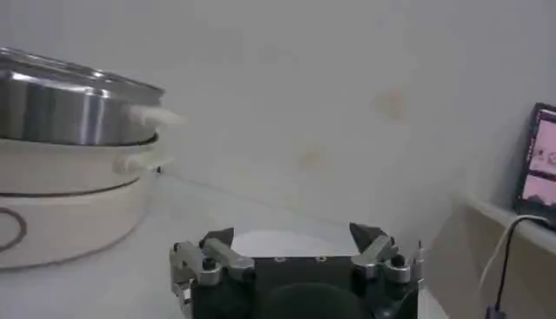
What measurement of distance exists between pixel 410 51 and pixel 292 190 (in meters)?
0.416

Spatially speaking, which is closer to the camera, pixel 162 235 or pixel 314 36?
pixel 162 235

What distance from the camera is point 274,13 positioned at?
2.070 ft

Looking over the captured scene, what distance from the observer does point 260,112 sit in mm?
674

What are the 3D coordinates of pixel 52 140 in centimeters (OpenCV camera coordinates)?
(-23.0, -2.3, 28.3)

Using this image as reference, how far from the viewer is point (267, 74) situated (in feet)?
2.155

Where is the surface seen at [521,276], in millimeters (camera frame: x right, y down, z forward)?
(421, 197, 487)

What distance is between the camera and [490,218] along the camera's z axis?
580 millimetres

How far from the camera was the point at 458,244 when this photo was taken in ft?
2.302

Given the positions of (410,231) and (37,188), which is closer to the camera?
(37,188)

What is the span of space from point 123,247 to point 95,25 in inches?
22.61

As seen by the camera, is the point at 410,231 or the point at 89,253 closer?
the point at 89,253

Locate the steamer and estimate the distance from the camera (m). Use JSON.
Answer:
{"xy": [70, 113], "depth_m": 0.288}

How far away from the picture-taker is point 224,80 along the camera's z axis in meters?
0.667

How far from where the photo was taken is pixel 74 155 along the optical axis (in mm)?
298

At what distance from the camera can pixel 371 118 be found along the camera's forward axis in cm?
65.9

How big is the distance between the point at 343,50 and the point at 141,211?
52.4 centimetres

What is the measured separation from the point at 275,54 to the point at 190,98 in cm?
22.9
